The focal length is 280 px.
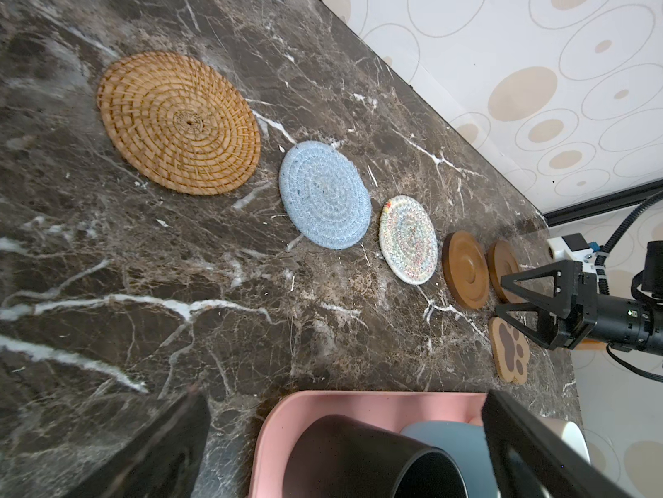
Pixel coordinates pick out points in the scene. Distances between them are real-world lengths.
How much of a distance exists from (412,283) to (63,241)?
0.968 feet

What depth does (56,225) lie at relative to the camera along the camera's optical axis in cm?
16.5

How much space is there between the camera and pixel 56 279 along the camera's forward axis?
161 mm

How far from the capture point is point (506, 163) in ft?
2.028

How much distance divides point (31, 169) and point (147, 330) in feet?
0.342

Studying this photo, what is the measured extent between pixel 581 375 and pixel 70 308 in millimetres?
908

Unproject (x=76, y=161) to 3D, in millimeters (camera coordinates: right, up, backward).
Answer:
(-153, 49, -177)

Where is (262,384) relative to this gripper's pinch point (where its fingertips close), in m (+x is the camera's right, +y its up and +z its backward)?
(-0.055, -0.042, -0.115)

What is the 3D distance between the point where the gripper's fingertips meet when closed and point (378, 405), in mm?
188

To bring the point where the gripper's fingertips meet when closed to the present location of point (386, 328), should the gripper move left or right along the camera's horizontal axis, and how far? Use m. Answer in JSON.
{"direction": "right", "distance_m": 0.054}

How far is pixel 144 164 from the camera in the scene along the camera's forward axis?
192 millimetres

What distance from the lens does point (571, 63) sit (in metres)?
0.419

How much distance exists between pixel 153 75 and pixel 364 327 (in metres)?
0.257

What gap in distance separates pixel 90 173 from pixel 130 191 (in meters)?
0.021

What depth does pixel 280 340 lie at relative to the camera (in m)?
0.224

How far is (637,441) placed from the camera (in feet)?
1.757

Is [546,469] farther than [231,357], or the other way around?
[231,357]

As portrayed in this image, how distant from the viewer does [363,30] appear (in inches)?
16.19

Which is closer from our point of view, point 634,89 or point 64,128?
point 64,128

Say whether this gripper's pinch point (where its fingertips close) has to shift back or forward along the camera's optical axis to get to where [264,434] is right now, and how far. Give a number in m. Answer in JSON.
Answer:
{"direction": "forward", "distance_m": 0.095}

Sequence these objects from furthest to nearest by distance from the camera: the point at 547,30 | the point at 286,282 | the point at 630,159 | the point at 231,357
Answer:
the point at 630,159 > the point at 547,30 > the point at 286,282 > the point at 231,357

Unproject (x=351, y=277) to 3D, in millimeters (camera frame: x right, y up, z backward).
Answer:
(21, -27, -280)

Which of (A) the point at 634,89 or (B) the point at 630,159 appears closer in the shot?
(A) the point at 634,89

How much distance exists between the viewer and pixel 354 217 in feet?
0.959

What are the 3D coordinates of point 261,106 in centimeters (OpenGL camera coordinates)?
(-6.4, 12.3, -26.3)

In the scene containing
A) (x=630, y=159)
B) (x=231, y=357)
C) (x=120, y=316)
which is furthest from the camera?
(x=630, y=159)

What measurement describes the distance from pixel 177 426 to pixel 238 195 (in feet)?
0.581
